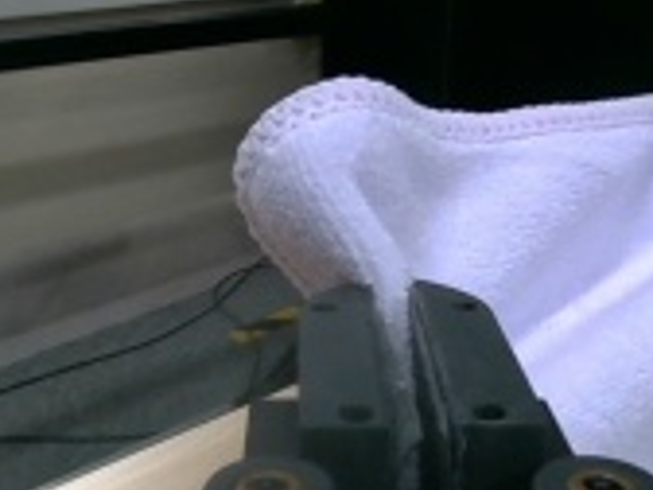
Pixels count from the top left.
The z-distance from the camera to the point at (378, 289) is 4.6 inches.
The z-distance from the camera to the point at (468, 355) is 3.5 inches.
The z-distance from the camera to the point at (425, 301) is 4.1 inches.
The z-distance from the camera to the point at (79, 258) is 78.9 inches.
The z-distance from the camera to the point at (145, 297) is 74.6 inches.
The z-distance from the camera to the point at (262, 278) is 80.5 inches.
